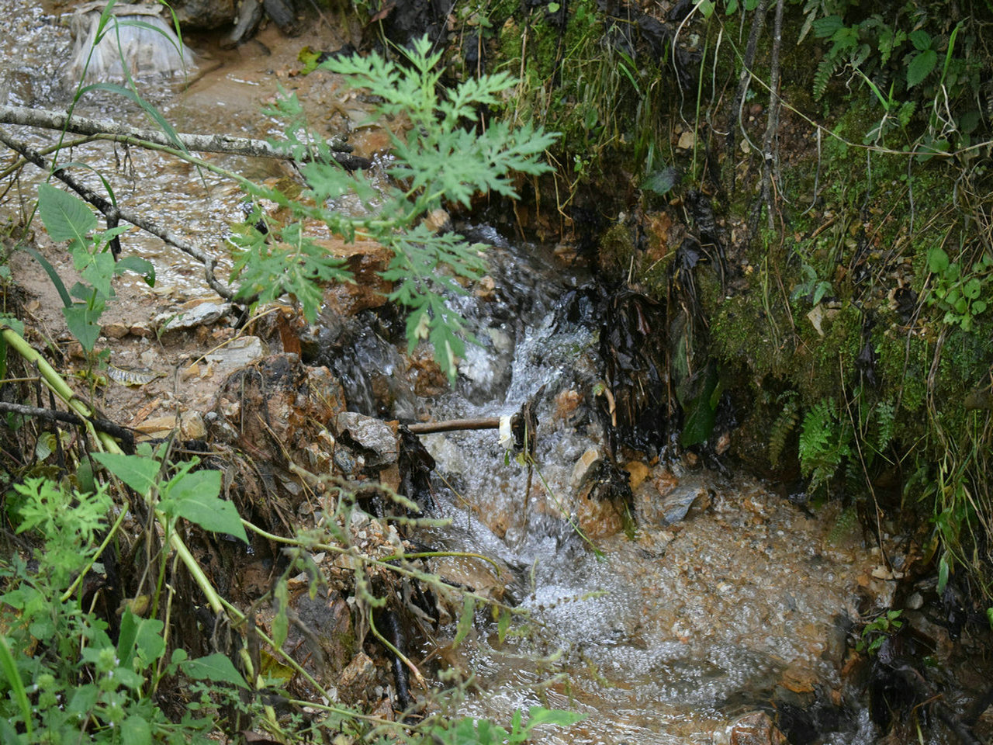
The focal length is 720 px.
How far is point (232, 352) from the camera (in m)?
2.83
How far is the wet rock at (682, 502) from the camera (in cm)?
371.7
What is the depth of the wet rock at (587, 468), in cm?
365.6
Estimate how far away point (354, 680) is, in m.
2.30
